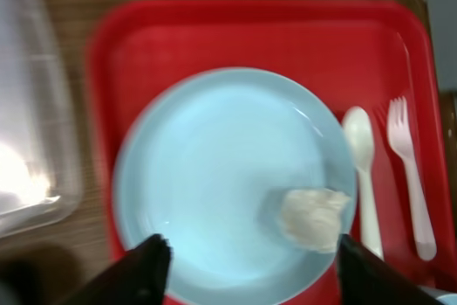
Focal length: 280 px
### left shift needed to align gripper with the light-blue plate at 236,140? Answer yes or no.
yes

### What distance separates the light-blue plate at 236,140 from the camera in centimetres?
23.3

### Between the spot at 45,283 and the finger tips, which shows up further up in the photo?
the finger tips

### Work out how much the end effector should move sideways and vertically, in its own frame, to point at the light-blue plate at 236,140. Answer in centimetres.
left by 1.3, down by 2.4

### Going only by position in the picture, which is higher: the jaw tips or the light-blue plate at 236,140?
the light-blue plate at 236,140

